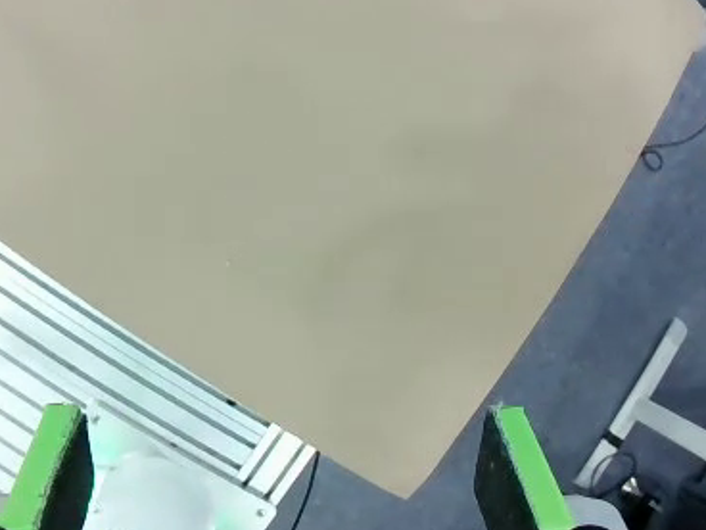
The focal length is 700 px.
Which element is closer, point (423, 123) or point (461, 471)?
point (423, 123)

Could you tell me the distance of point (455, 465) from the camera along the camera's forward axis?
1.674 m

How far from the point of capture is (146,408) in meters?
0.715

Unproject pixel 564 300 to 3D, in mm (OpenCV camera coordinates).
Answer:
(525, 91, 1661)

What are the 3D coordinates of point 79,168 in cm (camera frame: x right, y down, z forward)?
(-22.6, -7.9, 53.9)

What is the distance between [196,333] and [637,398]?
1454 millimetres

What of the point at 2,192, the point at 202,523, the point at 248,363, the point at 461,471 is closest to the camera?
the point at 2,192

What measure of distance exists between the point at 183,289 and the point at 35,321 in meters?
0.220

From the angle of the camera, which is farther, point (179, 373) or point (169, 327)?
point (179, 373)

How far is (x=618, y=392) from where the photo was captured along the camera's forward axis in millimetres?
1745

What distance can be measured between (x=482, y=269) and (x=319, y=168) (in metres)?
0.177

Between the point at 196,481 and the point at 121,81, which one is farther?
the point at 196,481

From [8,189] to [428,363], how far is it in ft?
1.320

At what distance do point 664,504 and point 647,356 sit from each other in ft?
1.552

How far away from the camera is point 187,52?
546mm

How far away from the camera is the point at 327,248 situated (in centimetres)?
59.6

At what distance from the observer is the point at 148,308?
568 millimetres

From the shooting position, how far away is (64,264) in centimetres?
54.6

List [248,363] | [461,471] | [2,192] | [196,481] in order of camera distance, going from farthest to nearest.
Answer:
[461,471]
[196,481]
[248,363]
[2,192]

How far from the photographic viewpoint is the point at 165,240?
0.564 meters

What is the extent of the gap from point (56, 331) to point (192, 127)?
28.7 cm

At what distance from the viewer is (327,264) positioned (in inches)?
23.52

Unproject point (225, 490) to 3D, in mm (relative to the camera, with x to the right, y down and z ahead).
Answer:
(-138, 253, 736)
